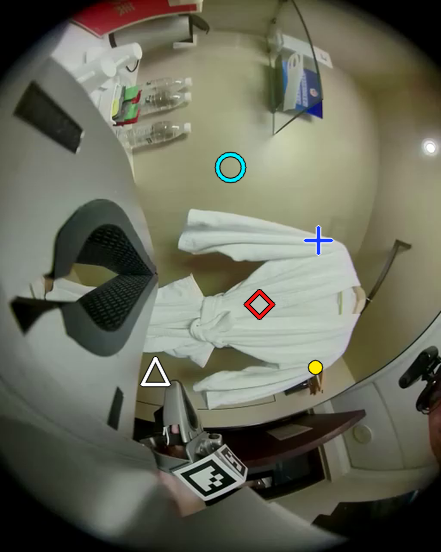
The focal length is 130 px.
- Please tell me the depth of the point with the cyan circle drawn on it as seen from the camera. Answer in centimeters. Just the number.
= 35.9
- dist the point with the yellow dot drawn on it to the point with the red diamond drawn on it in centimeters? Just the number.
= 33.0
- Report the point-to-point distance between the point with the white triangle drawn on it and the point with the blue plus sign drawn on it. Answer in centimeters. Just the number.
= 106.3
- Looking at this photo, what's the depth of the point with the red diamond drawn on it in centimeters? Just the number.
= 34.7
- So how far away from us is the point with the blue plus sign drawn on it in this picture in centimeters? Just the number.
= 34.2
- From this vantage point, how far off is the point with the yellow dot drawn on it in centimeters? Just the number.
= 34.1
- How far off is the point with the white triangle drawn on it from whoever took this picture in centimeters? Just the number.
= 66.0
